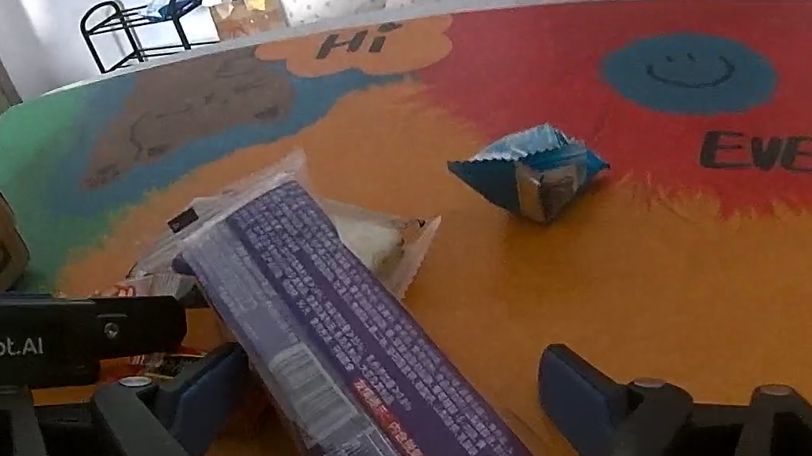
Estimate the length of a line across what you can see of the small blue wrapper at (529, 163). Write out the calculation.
Real size ≈ 3.5 cm
Endpoints: (496, 206), (557, 128)
Size in the image = √((557 - 496)² + (206 - 128)²) = 99 px
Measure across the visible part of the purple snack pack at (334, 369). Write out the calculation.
Real size ≈ 3.9 cm
Endpoints: (283, 413), (405, 310)
Size in the image = √((405 - 283)² + (413 - 310)²) = 160 px
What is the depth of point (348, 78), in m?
0.356
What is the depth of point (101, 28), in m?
2.182
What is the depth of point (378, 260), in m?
0.195
